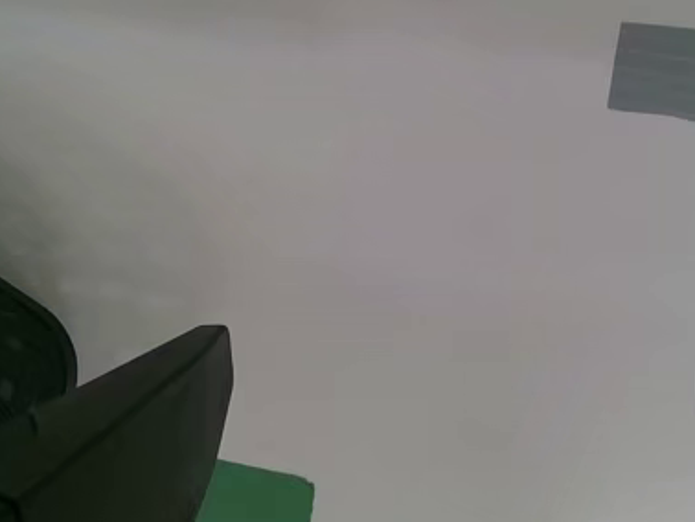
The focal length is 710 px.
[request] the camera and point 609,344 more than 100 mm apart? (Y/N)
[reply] Y
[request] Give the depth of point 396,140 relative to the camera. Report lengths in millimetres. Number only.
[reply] 206
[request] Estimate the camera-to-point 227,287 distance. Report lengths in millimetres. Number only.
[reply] 222
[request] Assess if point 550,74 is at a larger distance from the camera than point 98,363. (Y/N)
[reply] N
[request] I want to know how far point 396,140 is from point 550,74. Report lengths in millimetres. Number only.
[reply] 48
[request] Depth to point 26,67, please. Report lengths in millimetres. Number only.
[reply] 225
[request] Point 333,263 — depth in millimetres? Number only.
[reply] 215
